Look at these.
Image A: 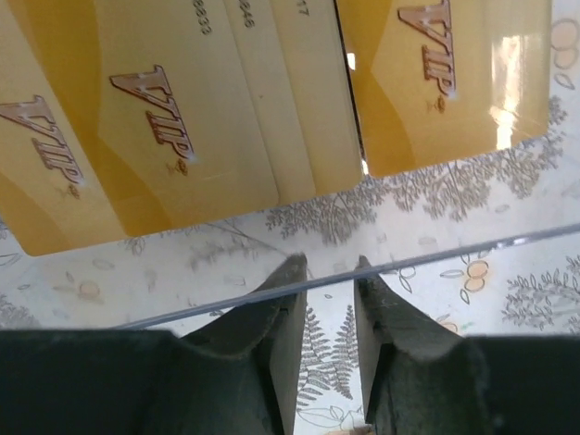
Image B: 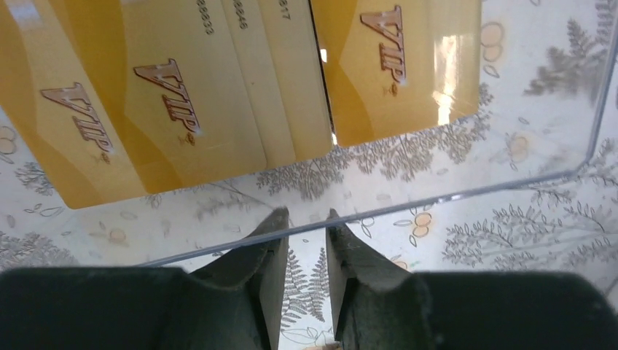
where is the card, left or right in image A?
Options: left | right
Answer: left
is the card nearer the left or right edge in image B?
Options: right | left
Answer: left
